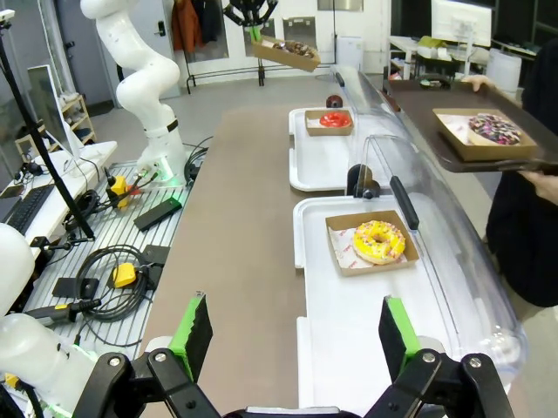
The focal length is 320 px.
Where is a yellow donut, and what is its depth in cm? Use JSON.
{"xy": [378, 243], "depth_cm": 53.8}
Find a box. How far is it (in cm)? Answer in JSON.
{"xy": [343, 222], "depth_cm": 59.7}
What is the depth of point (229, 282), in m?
0.542
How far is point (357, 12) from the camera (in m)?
3.475
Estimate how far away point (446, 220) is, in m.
0.371
